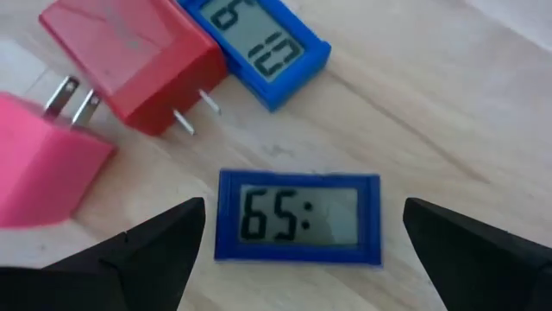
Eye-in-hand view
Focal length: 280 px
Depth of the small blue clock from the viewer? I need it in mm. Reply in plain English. Approximately 105 mm.
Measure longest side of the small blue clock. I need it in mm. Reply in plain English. Approximately 61 mm.
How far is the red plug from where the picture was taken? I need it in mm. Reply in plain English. I'd estimate 96 mm.
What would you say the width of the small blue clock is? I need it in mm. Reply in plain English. Maybe 31 mm.
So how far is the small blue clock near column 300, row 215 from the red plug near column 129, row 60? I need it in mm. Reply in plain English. Somewhere around 82 mm.
